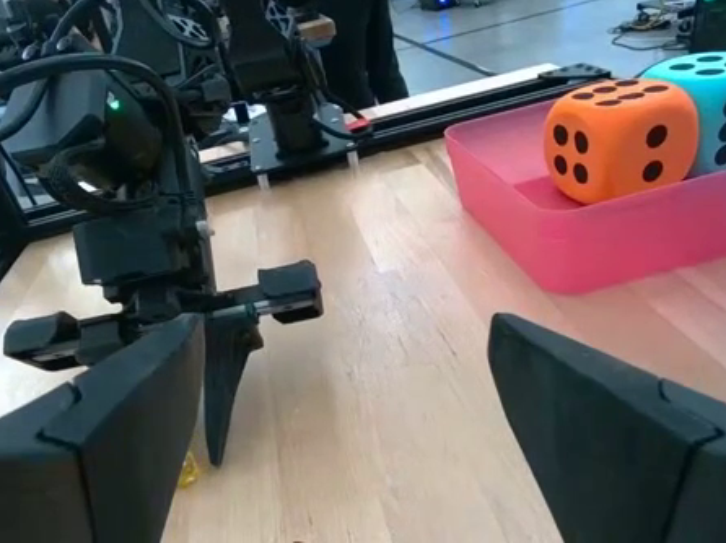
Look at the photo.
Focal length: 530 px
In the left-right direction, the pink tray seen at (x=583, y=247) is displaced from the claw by 158 millimeters to the right.
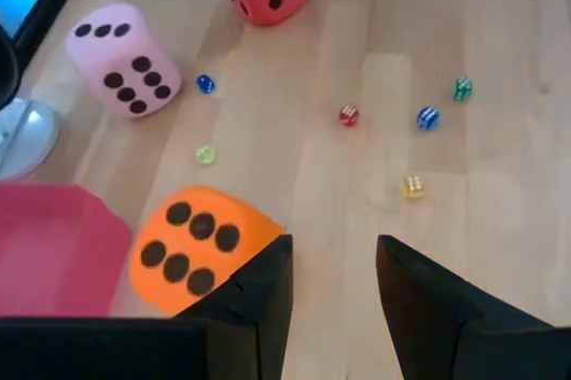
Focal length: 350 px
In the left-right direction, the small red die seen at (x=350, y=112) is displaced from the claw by 36 millimeters to the right.
